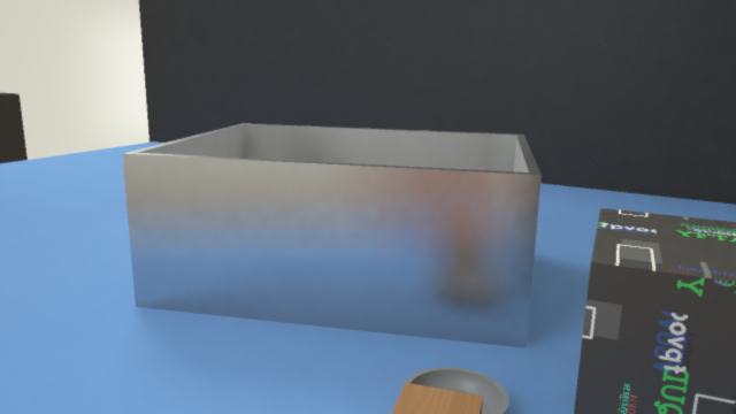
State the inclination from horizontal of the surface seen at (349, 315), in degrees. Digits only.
90
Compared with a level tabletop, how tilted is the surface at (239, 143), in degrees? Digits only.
90
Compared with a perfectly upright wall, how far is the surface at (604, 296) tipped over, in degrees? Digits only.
0
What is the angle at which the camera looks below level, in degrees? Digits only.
14
